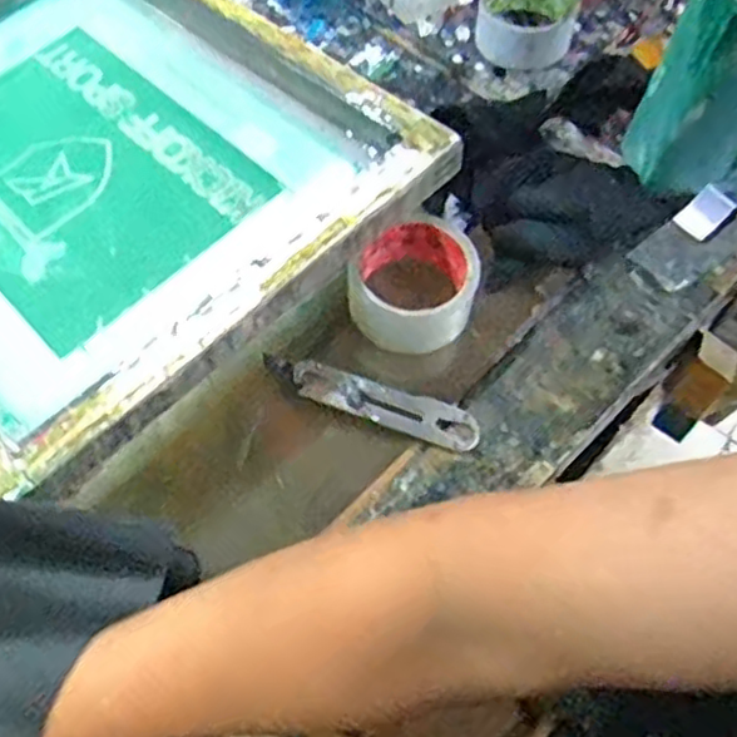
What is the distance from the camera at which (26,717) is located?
0.396 m

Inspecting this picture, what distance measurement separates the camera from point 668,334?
62.3 cm

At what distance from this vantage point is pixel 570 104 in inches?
27.38

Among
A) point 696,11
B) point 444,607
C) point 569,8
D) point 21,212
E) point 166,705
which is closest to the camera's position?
point 444,607

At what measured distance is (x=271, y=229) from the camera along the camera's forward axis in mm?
555

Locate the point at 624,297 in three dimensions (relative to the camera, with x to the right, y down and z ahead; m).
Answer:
(0.188, -0.055, 0.625)

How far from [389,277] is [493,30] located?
26.7cm

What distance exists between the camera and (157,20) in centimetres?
71.2

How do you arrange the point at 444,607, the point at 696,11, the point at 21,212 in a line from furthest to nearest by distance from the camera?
1. the point at 21,212
2. the point at 696,11
3. the point at 444,607

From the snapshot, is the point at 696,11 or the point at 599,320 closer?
the point at 696,11

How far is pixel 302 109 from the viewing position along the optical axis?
0.648 metres

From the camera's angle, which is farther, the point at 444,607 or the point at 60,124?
the point at 60,124

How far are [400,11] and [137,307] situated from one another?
388mm

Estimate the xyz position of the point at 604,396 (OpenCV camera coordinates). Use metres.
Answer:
(0.163, 0.018, 0.594)

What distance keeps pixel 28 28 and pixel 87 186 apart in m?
0.229

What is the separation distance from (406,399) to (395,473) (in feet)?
0.174

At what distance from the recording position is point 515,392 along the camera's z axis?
23.25 inches

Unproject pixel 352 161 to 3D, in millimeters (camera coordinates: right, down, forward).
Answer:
(-13, -165, 626)

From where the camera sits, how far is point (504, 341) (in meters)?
0.609

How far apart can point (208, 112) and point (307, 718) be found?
1.595ft

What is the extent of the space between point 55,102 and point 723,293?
22.80 inches

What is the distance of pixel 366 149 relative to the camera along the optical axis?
2.033 feet

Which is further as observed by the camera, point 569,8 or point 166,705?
point 569,8
